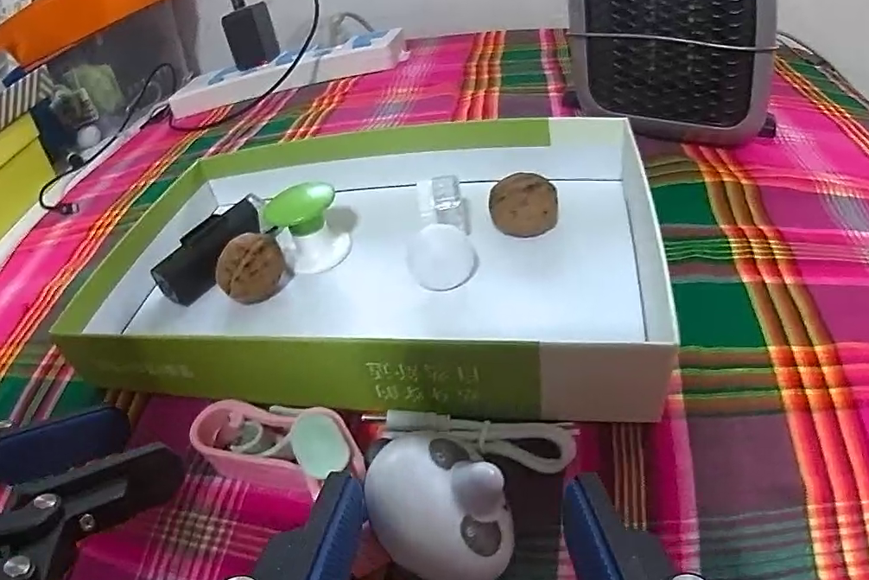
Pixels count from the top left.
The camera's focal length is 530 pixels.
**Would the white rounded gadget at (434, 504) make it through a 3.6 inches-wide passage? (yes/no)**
Yes.

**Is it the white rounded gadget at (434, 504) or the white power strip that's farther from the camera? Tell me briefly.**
The white power strip is more distant.

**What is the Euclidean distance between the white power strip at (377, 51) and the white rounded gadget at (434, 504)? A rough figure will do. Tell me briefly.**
approx 17 inches

